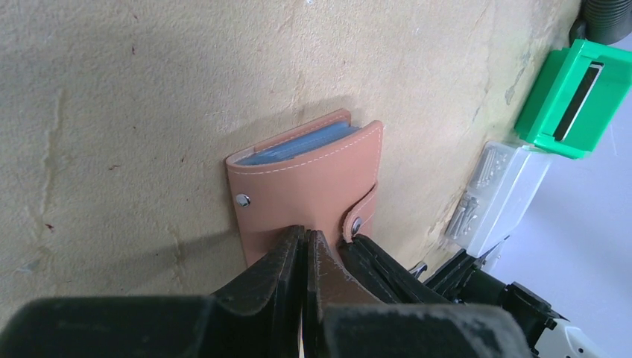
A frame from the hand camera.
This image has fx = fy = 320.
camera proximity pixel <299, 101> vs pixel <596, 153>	pixel <299, 101>
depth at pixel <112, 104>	9 cm
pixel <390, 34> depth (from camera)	17 cm
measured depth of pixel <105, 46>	9 cm
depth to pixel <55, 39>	8 cm
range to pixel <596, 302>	68 cm
